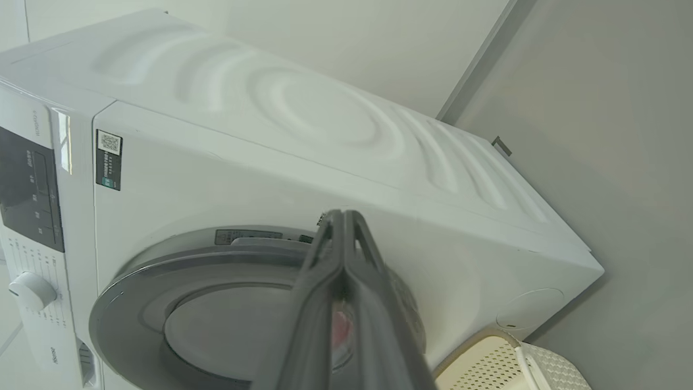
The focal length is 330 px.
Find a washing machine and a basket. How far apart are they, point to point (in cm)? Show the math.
Washing machine: at (176, 148), depth ~ 30.4 cm
Basket: at (509, 383), depth ~ 56.0 cm
Gap across the image ~ 58.0 cm
Depth gap = 56.0 - 30.4 = 25.6 cm
Straight-line distance = sqrt(gap across the image**2 + depth gap**2) = sqrt(58.0**2 + 25.6**2) = 63.4 cm
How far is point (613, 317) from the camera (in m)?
0.455
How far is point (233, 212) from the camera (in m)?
0.352
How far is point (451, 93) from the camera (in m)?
0.881
